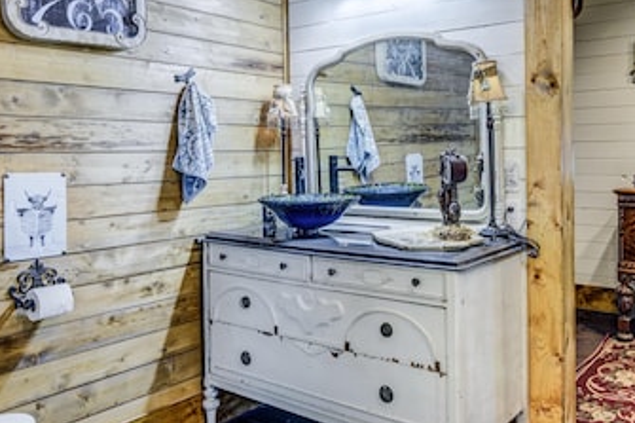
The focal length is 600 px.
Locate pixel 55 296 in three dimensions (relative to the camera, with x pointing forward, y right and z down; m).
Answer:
(2.24, -0.87, 0.28)

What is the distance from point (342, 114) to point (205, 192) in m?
0.74

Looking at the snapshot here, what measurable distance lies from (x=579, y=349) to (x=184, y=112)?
8.55 ft

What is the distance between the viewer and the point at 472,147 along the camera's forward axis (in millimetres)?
2420

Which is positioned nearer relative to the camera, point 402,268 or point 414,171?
point 402,268

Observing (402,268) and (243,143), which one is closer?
(402,268)

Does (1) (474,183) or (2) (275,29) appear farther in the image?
(2) (275,29)

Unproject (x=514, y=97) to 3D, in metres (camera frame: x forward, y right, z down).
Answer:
(2.25, 0.78, -0.45)

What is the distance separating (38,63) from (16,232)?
601 mm

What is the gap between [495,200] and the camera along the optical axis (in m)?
2.35

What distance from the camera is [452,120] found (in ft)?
8.21

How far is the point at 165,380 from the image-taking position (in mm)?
2767

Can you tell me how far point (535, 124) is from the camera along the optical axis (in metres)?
2.19

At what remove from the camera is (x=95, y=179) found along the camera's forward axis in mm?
2458

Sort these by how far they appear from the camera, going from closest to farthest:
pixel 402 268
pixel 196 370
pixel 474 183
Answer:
1. pixel 402 268
2. pixel 474 183
3. pixel 196 370

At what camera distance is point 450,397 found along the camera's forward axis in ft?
6.43

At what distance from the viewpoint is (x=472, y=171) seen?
7.97 feet

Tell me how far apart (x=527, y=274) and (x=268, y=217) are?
112cm

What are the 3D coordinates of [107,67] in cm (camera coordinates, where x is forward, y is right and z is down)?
(246, -81, -57)

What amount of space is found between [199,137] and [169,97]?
0.22 metres

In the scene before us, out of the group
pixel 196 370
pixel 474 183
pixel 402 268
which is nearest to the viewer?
pixel 402 268

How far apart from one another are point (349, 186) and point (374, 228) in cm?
29

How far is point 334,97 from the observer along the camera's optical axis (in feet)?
9.65
